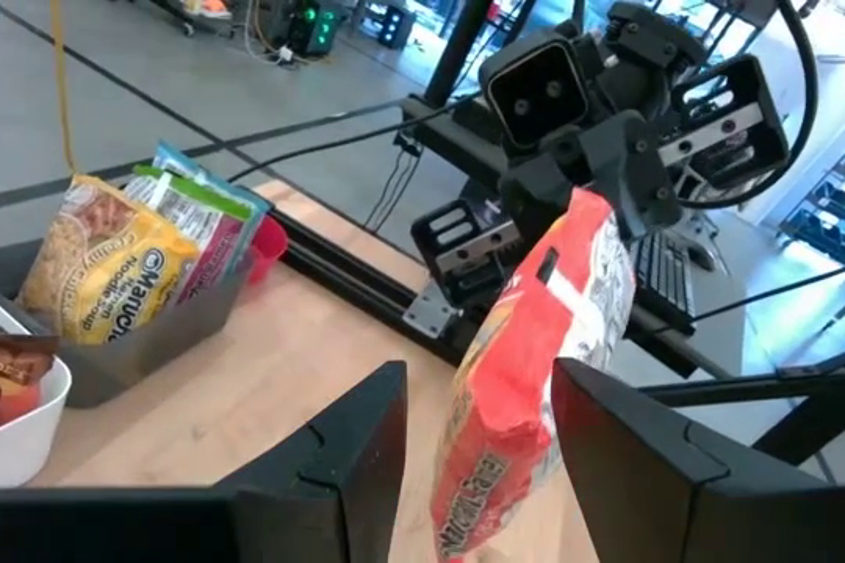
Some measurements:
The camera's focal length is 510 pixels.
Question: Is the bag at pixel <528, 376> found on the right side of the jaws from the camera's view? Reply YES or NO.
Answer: YES

